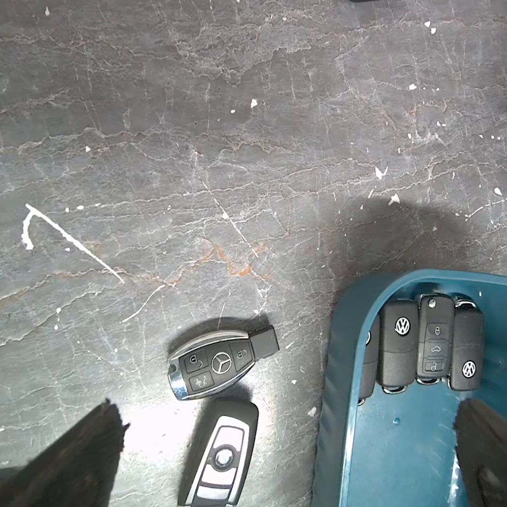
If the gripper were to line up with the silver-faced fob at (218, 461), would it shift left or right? Left
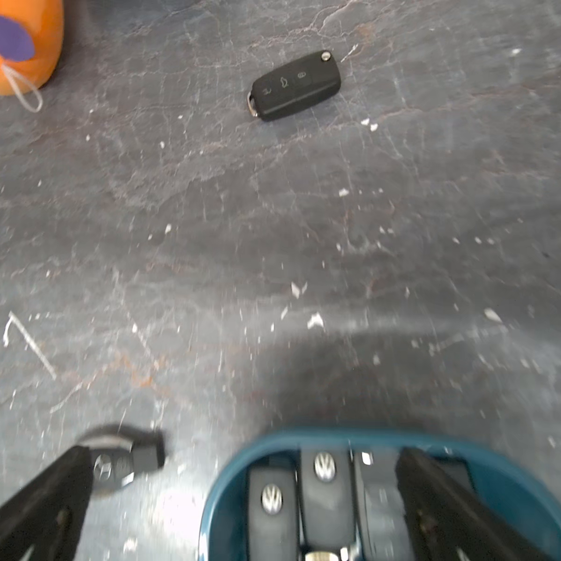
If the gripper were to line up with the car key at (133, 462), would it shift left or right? Left
